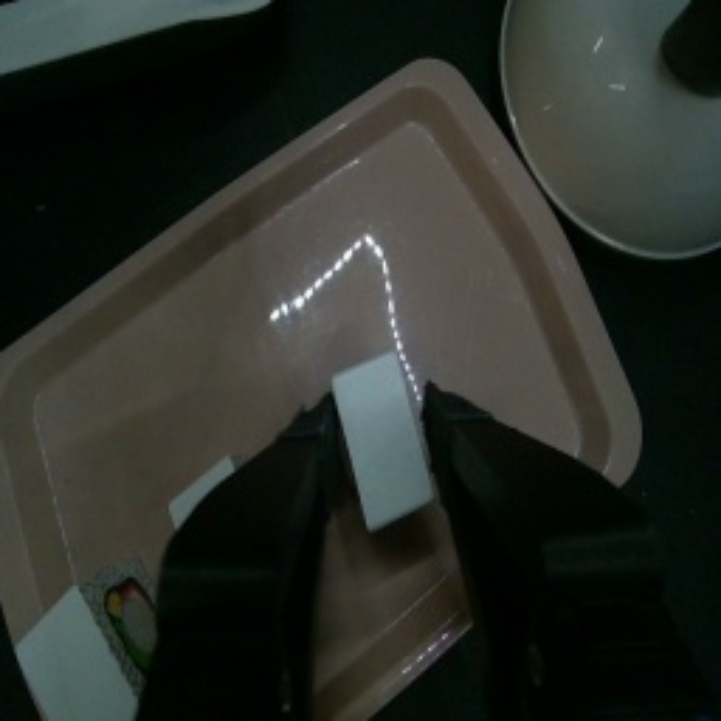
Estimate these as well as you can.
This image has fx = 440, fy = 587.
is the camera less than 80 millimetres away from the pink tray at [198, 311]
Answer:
no
